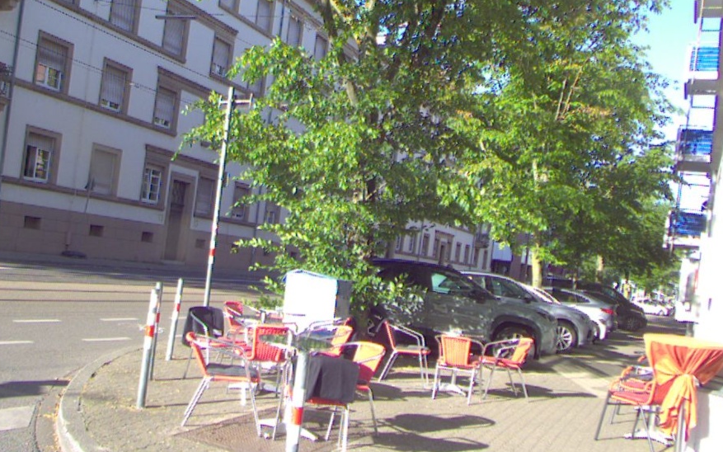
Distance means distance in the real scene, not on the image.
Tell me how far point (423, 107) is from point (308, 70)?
5.88 feet

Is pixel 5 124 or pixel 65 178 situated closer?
pixel 5 124

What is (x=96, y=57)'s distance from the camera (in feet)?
98.5

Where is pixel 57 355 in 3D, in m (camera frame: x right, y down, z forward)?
(-3.67, 1.49, 9.41)

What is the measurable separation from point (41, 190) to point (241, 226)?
1452 centimetres

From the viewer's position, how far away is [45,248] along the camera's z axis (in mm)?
28408

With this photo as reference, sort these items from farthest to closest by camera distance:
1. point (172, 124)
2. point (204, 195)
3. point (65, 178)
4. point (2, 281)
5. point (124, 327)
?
point (204, 195)
point (172, 124)
point (65, 178)
point (2, 281)
point (124, 327)

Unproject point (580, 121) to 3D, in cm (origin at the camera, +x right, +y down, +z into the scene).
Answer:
(692, -319, 2715)

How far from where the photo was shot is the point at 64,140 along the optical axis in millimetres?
28827

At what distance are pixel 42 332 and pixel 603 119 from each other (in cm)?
1838

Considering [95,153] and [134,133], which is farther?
[134,133]

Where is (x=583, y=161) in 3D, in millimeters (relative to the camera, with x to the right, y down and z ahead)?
(7534, -2135, 29249)

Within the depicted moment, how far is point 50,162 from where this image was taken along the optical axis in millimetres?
28593

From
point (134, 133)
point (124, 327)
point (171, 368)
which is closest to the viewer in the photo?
point (171, 368)

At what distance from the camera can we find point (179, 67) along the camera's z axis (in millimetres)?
35075

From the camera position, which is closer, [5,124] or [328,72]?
[328,72]

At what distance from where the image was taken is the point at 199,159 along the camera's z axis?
3723cm

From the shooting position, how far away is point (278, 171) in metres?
11.7

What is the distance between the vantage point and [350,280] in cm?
1180

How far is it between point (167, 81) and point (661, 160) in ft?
73.5

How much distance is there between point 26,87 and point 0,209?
410cm

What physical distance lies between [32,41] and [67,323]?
18.0 m

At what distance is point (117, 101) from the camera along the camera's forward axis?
31702 mm
